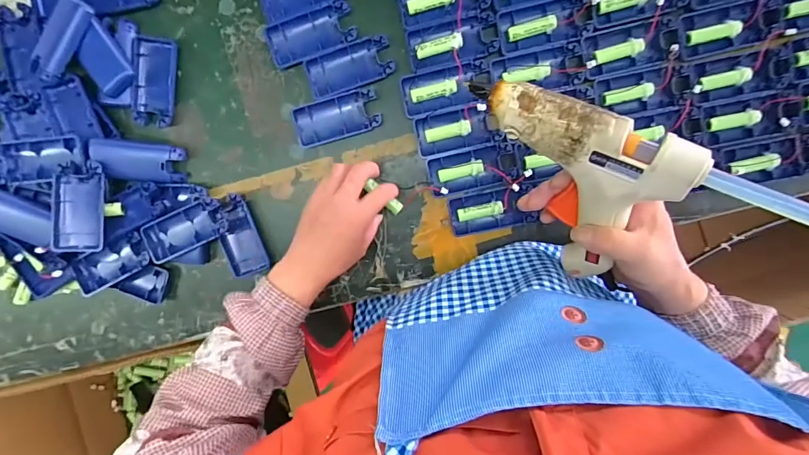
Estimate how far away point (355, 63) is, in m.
0.429
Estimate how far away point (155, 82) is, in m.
0.441
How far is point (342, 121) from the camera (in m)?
0.437
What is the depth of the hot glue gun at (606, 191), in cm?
29.4
